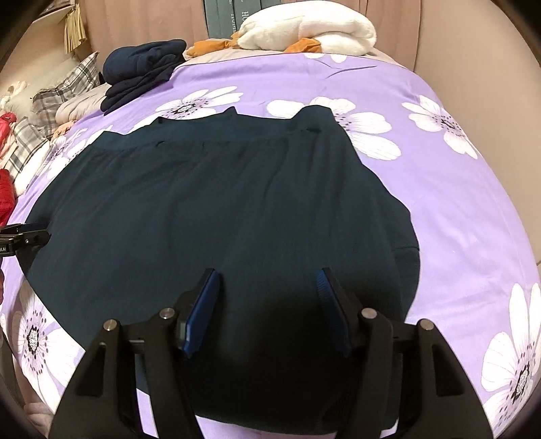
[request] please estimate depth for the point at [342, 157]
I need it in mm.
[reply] It's about 174 mm away.
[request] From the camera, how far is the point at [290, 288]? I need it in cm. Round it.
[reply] That's 11 cm.
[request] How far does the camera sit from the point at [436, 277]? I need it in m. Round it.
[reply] Looks like 0.13 m.
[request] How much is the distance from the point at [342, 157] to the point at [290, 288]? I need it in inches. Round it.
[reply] Around 5 in.
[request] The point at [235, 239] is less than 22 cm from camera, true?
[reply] Yes
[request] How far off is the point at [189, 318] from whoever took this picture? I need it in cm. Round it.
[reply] Depth: 7 cm.
